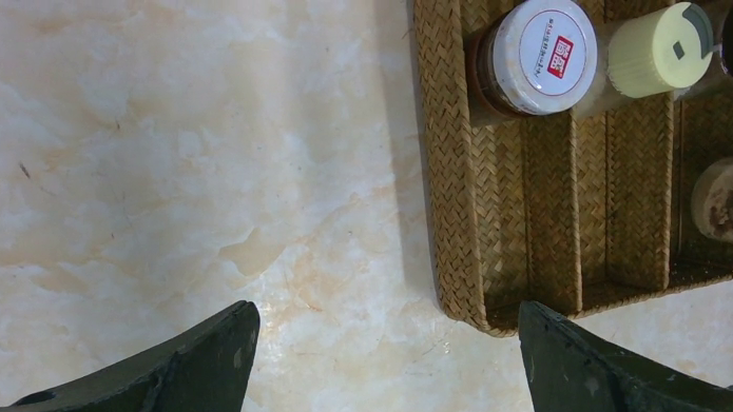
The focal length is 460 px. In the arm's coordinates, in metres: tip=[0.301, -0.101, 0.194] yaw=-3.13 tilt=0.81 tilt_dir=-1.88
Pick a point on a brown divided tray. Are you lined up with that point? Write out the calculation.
Brown divided tray: pixel (566, 232)
Where the gripper would land if it went straight down: (304, 254)
Error right in the picture ~ 0.178 m
Error up in the picture ~ 0.015 m
Picture right, in the arm's axes = (cos(yaw), sin(yaw)) = (cos(-3.13), sin(-3.13)) = (-1.000, -0.012)
Picture up, in the arm's axes = (-sin(yaw), cos(yaw)) = (0.012, -1.000)
Move = error right * picture right + error up * picture up = 0.178 * (-1.000, -0.012) + 0.015 * (0.012, -1.000) = (-0.178, -0.017) m
Goal = tip + move = (0.301, -0.101) + (-0.178, -0.017) = (0.123, -0.118) m
Distance to move = sqrt((-0.178)**2 + (-0.017)**2) = 0.179 m
Lined up (within 0.02 m)? 0.179 >= 0.02, so no
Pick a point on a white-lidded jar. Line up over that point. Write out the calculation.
White-lidded jar: pixel (532, 52)
Where the gripper would land if it went straight down: (304, 254)
Error right in the picture ~ 0.107 m
Error up in the picture ~ 0.116 m
Picture right, in the arm's axes = (cos(yaw), sin(yaw)) = (cos(-3.13), sin(-3.13)) = (-1.000, -0.012)
Picture up, in the arm's axes = (-sin(yaw), cos(yaw)) = (0.012, -1.000)
Move = error right * picture right + error up * picture up = 0.107 * (-1.000, -0.012) + 0.116 * (0.012, -1.000) = (-0.106, -0.117) m
Goal = tip + move = (0.301, -0.101) + (-0.106, -0.117) = (0.195, -0.218) m
Distance to move = sqrt((-0.106)**2 + (-0.117)**2) = 0.158 m
Lined up already (within 0.02 m)? 0.158 >= 0.02, so no
